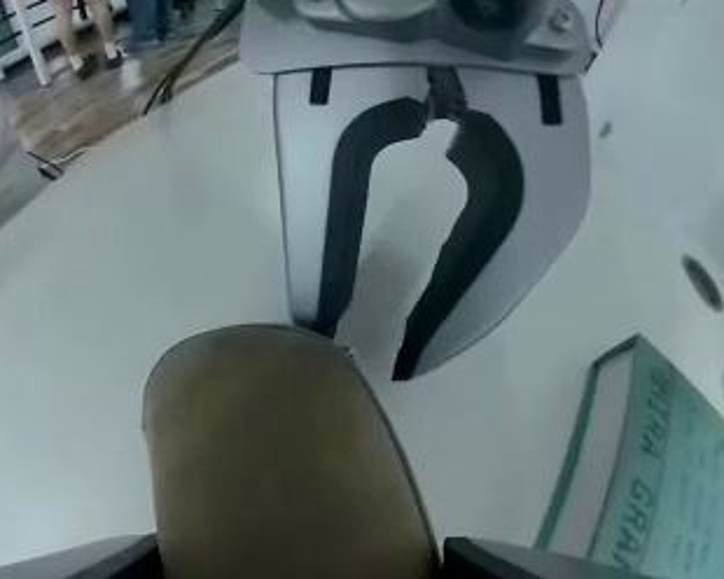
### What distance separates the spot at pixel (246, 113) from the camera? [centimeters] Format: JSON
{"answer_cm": 26.6}

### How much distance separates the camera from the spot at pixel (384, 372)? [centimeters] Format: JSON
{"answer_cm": 16.2}

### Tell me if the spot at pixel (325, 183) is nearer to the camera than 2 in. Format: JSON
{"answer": false}

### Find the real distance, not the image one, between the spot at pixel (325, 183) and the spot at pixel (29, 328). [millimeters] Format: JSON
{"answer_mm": 164}

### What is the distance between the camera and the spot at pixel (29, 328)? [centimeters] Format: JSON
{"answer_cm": 13.2}

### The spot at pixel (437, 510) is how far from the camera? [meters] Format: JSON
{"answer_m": 0.130}

